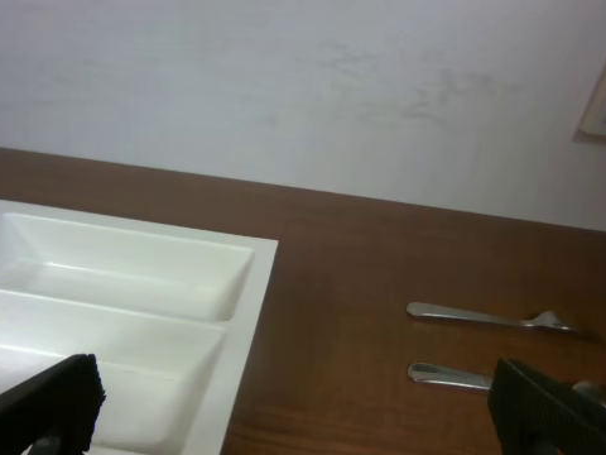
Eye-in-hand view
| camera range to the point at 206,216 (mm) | 511 |
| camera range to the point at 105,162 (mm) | 620 |
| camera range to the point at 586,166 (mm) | 569 |
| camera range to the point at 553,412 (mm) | 74 |
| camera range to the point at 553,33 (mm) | 499 |
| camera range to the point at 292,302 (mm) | 388 |
